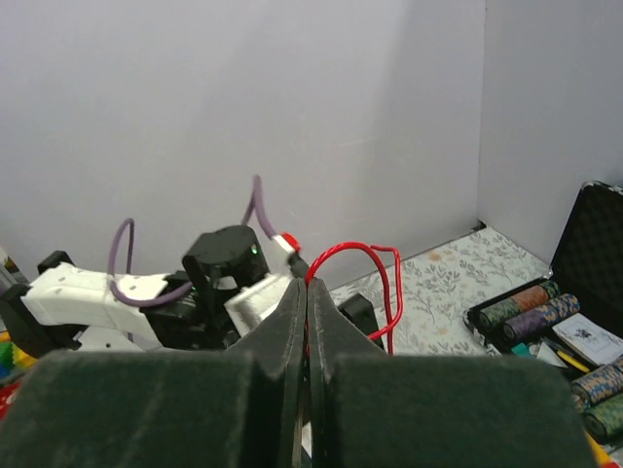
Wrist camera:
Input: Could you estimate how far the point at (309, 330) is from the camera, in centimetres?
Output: 9.5 cm
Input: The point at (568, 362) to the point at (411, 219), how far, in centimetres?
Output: 46.4 cm
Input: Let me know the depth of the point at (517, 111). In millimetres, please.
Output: 800 mm
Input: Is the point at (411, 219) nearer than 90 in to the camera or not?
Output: yes
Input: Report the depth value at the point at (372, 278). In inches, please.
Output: 37.1 in
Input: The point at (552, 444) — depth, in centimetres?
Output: 2.9 cm
